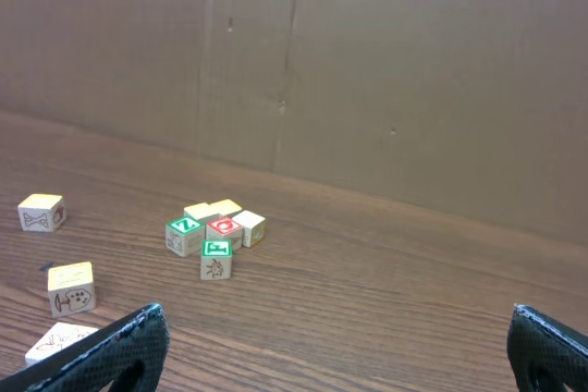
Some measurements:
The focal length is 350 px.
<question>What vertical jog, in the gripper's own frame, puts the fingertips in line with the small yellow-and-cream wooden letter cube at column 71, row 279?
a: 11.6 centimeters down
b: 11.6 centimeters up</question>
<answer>a</answer>
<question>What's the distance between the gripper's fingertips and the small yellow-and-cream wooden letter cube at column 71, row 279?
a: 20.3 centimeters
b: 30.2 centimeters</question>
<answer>b</answer>
